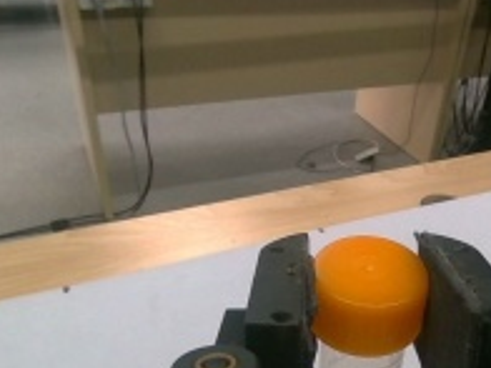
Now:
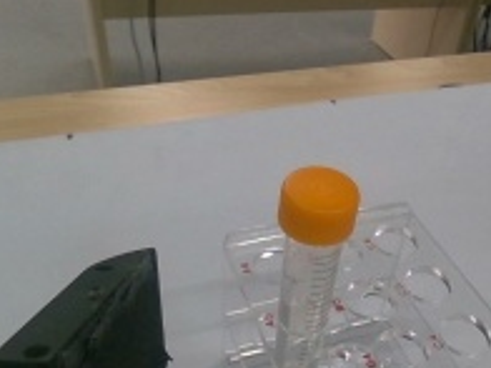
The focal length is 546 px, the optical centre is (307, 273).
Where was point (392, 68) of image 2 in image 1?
[376, 181]
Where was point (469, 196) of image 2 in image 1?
hidden
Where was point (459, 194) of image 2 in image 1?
hidden
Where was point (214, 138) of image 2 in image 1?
[207, 281]
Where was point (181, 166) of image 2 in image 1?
[176, 316]
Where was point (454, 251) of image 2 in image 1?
out of view
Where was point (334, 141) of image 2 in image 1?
hidden
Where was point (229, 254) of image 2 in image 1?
out of view
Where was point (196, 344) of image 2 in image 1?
out of view
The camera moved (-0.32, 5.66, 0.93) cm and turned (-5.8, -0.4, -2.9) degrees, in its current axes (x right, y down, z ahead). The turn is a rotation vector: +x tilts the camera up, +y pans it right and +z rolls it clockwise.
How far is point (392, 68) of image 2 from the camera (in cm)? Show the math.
Same point in image 1: (376, 181)
Lens distortion: small
Corrected for the turn = (376, 181) rotated by (5.8, 0.4, 2.9) degrees = (388, 127)
Shift in y = 127 − 68 = 59 px
Pixels from centre = 127 − 273 = -146 px
Depth = (focal length × move down − pixels from centre × move ahead) ÷ shift = (546 × 5.66 − (-146) × 0.93) ÷ 59 = (3090.36 − (-135.78)) ÷ 59 = 3226.14 ÷ 59 = 54.7 cm
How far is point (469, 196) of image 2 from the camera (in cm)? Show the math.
Same point in image 1: hidden, so can't triangulate
Depth by eye ≈ 36.1 cm
